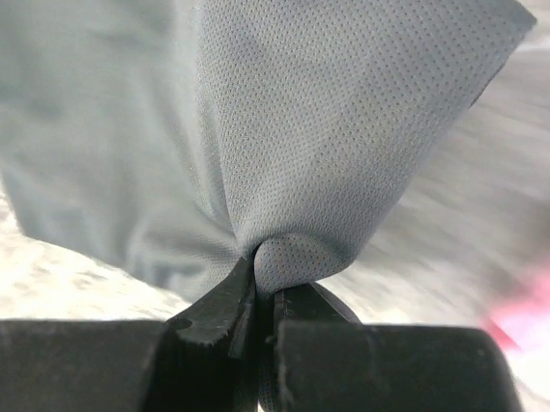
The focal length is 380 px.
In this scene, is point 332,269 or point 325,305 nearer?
point 325,305

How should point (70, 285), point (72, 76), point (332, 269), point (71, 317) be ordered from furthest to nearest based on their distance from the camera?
point (71, 317)
point (70, 285)
point (72, 76)
point (332, 269)

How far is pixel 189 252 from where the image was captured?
0.227 metres

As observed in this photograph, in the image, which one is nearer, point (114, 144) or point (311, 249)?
point (311, 249)

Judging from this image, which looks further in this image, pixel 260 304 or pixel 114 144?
pixel 114 144

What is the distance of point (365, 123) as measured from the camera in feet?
0.307

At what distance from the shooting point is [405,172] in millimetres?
98

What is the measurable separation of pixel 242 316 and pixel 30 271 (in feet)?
1.033

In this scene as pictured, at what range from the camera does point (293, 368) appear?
0.031 metres

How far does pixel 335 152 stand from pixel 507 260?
0.148m

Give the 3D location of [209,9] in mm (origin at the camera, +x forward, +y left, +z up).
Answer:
(103, 18, 54)

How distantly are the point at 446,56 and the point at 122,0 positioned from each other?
15.3 centimetres

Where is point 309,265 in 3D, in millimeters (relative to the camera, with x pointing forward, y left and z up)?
(103, -9, -16)

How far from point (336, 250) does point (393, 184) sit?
2.5 centimetres

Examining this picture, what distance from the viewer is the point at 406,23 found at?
84 millimetres

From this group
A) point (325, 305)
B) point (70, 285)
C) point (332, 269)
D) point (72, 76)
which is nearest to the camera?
point (325, 305)

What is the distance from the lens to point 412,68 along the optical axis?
0.087 metres

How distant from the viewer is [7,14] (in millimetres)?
205

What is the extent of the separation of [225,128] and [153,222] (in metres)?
0.130

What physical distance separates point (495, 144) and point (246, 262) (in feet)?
0.419

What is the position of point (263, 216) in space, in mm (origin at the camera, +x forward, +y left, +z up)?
(110, 3, -3)

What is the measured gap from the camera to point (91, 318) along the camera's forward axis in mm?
331

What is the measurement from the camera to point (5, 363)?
3.2 cm
